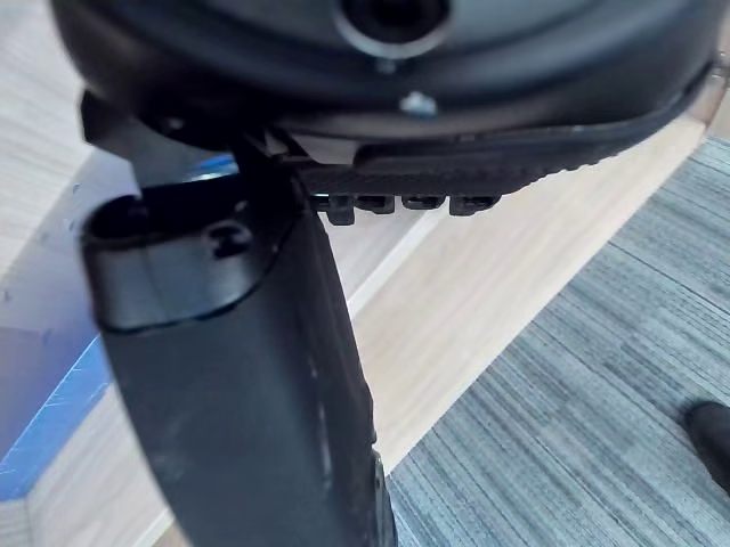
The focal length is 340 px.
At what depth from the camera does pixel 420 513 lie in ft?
1.87

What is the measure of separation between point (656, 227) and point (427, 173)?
65.8 centimetres

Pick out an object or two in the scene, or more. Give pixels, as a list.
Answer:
- folder [51, 388]

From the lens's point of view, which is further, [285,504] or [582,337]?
[582,337]

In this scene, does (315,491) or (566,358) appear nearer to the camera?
(315,491)

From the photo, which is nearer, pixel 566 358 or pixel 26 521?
pixel 26 521

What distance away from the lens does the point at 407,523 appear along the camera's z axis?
57.5 centimetres

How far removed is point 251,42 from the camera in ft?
0.13

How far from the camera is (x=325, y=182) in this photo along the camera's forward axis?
7.5 centimetres

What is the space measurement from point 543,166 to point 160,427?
74 mm

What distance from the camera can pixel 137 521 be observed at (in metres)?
0.23

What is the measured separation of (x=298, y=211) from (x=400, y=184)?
26mm

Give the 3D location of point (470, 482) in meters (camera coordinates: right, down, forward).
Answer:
(0.154, 0.325, 0.550)

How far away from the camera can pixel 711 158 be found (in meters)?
0.55

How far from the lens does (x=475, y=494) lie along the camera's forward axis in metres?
0.54

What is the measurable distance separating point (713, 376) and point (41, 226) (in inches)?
32.30

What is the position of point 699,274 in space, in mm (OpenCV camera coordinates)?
(482, -7, 506)

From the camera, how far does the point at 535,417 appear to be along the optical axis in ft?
1.76
